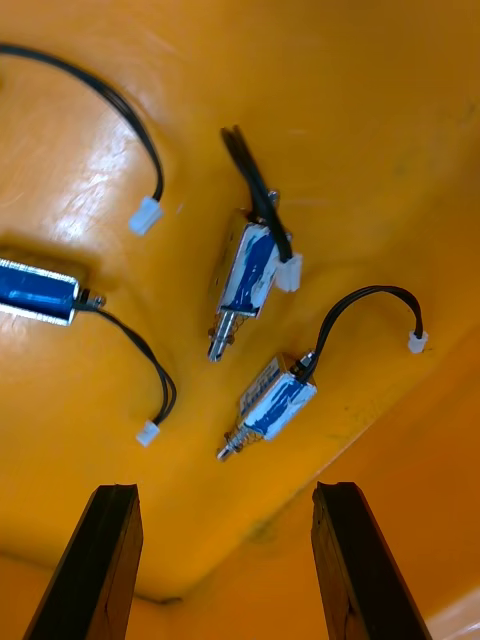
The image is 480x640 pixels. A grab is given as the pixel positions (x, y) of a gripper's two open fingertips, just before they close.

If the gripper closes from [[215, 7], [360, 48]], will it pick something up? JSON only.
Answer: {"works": false, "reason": "misses"}

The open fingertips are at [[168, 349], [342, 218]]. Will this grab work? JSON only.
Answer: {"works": true}

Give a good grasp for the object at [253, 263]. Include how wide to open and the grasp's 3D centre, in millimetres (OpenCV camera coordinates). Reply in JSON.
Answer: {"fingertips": [[184, 266], [305, 288]], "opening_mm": 38, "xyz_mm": [5, -10, 122]}

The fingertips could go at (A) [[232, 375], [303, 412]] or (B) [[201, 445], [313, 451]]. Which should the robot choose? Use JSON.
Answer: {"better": "A", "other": "slips"}

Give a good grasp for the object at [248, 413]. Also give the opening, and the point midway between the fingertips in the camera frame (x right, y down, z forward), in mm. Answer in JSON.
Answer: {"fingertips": [[224, 378], [306, 416]], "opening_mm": 39, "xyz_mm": [14, 34, 153]}

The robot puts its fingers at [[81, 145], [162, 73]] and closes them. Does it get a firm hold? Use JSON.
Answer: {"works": true}

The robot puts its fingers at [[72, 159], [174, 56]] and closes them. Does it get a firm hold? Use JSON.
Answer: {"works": true}

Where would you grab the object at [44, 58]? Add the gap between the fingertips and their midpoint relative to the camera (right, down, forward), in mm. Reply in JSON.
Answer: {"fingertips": [[66, 161], [181, 56]], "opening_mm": 42, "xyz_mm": [-29, -54, 105]}

